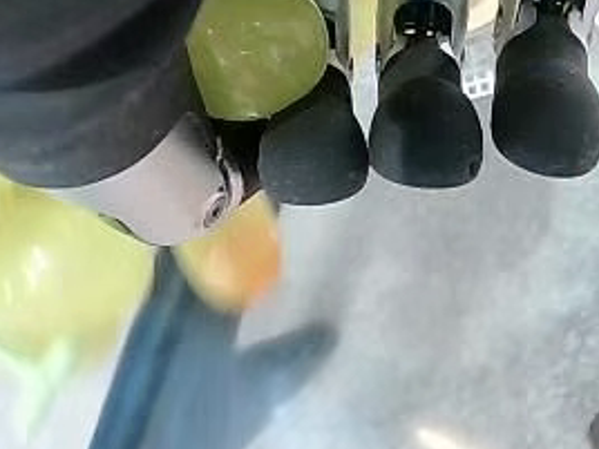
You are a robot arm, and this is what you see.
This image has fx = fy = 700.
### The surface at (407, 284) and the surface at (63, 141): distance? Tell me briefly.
approx 28.6 inches

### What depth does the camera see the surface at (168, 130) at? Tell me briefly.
Depth: 3.4 inches.

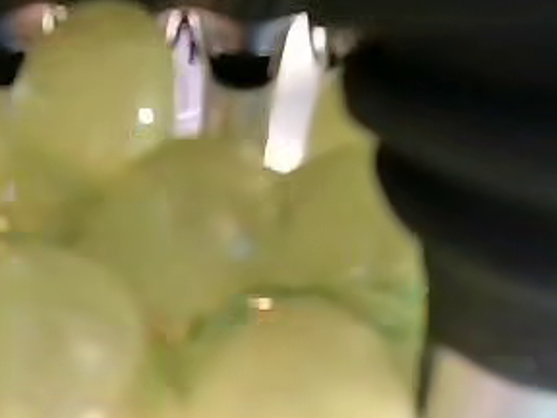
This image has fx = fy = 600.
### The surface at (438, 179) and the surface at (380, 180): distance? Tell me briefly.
approx 0.4 inches

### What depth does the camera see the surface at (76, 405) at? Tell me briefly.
Depth: 2.7 inches.

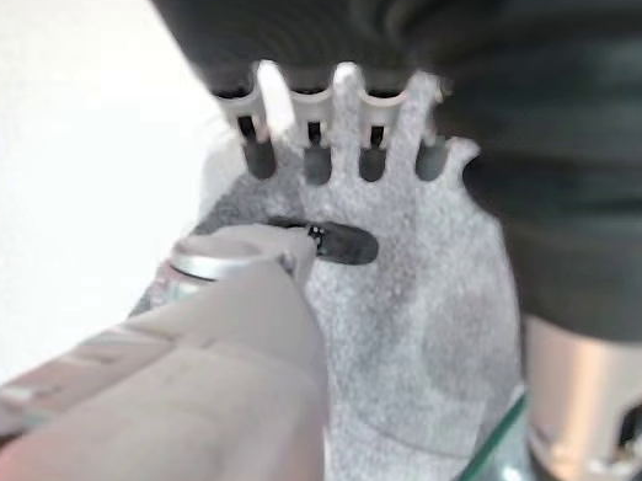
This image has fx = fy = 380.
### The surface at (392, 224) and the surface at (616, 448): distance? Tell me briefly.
approx 22.2 inches

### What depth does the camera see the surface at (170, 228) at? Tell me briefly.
Depth: 25.8 inches.

